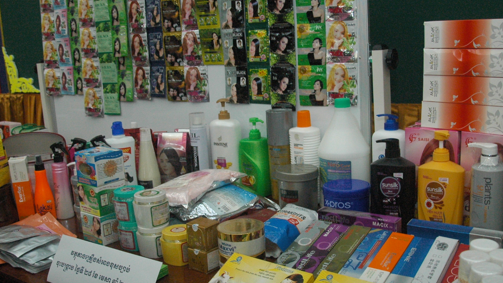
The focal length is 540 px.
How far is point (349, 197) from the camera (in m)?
1.484
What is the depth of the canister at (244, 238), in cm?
113.7
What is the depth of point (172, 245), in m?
1.192
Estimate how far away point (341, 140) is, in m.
1.451
